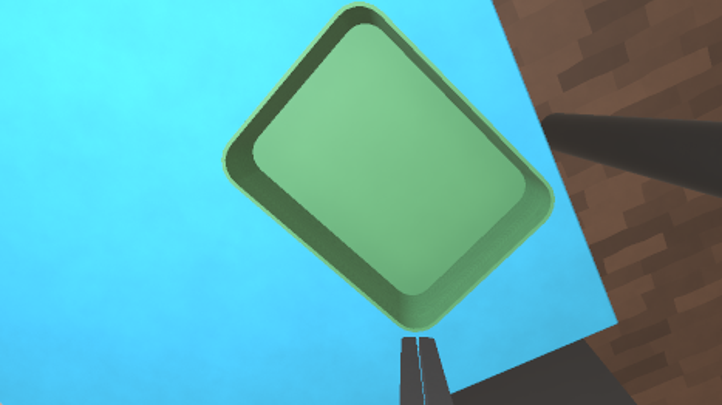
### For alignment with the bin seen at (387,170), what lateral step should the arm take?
left: 0.9 cm

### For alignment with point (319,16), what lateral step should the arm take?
left: 7.6 cm

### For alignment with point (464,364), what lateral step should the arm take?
right: 8.5 cm

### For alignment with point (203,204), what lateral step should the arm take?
left: 21.4 cm

